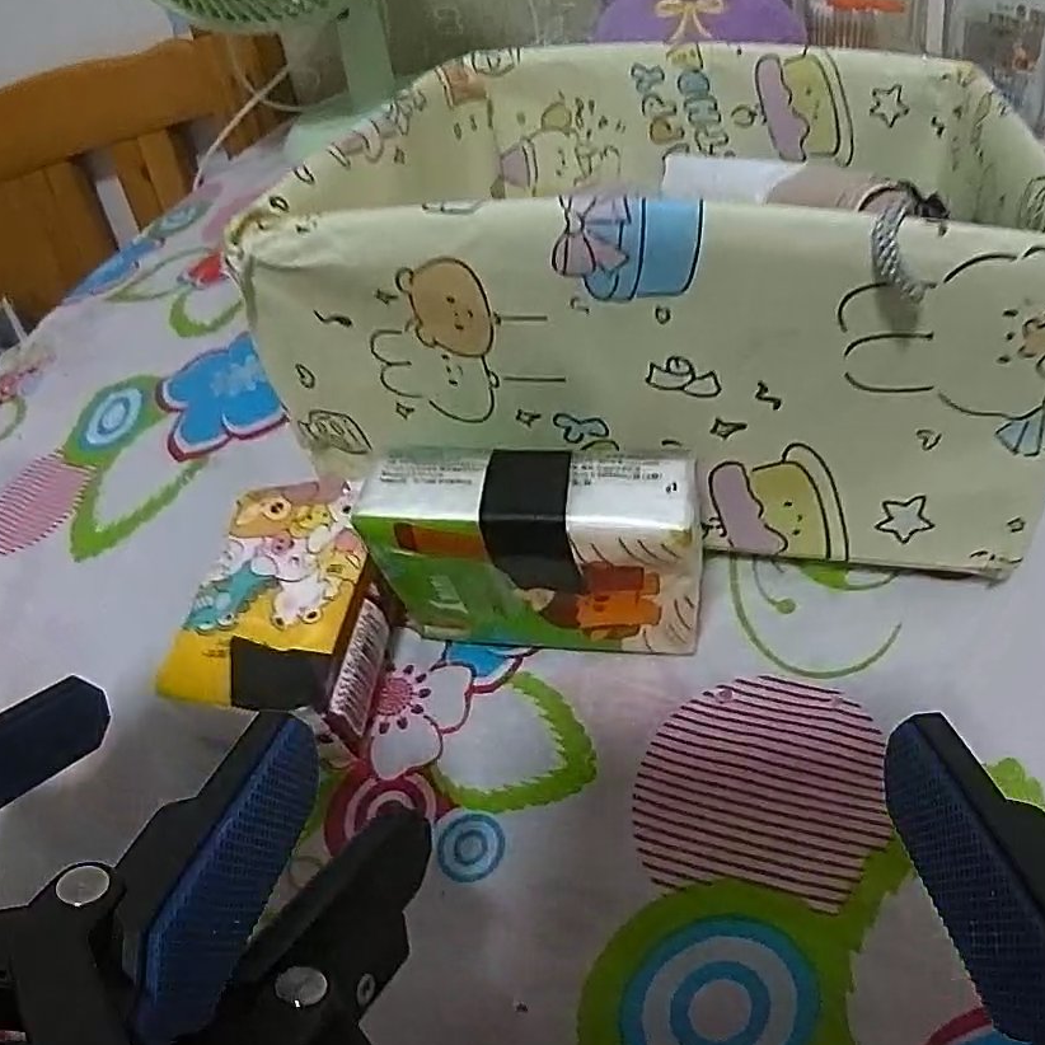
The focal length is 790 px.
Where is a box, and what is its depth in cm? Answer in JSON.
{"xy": [524, 547], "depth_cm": 15.6}
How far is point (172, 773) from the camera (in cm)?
17.1
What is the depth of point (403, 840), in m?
0.120
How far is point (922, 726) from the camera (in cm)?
10.4
